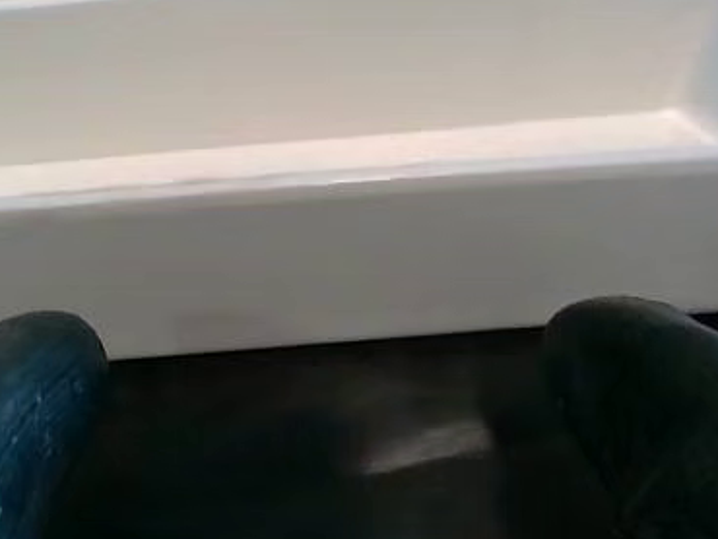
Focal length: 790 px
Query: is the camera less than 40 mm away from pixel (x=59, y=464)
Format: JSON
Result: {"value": false}
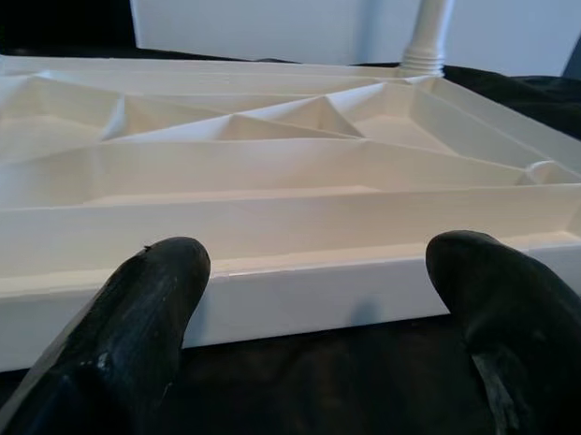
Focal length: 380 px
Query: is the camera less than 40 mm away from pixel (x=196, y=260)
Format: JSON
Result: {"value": false}
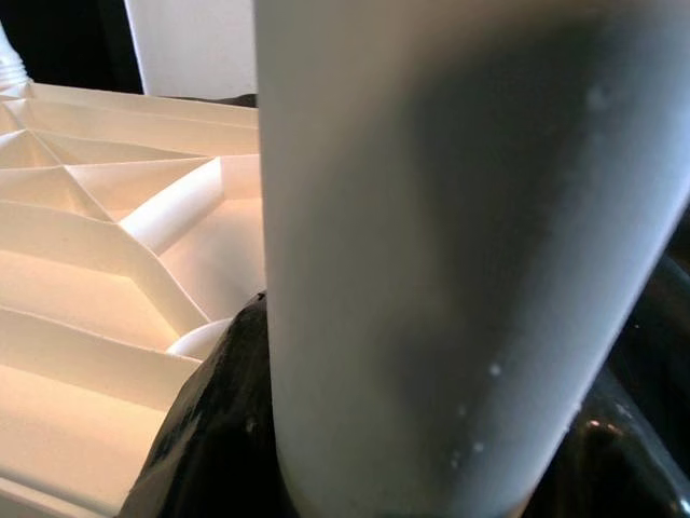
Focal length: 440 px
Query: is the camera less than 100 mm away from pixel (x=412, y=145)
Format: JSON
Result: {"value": true}
